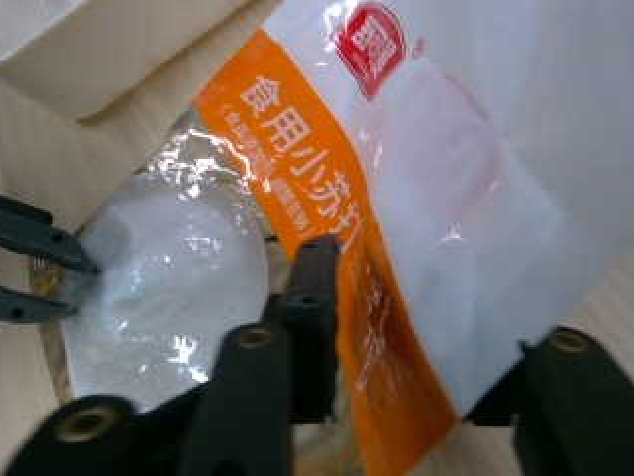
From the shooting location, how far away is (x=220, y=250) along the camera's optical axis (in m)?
0.141

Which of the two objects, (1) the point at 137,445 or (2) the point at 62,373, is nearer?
(1) the point at 137,445

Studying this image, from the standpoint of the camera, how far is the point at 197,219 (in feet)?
0.481

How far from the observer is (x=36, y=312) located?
136mm

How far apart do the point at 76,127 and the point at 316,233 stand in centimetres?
18.5

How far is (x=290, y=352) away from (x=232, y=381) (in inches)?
0.40

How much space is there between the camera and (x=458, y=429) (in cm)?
12.6

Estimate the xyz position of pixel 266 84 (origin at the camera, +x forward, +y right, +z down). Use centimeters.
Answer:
(14.7, -1.7, -5.2)

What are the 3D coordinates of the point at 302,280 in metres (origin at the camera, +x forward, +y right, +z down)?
(0.081, -0.003, 0.008)

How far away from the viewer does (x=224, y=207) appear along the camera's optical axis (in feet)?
0.477

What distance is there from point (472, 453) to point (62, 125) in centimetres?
25.3

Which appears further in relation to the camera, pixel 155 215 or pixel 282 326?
pixel 155 215

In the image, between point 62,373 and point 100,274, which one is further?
point 62,373

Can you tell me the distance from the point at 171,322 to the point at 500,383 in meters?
0.103

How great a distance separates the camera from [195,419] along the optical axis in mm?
54

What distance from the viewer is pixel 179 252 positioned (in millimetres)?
145

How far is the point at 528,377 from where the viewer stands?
0.208 feet
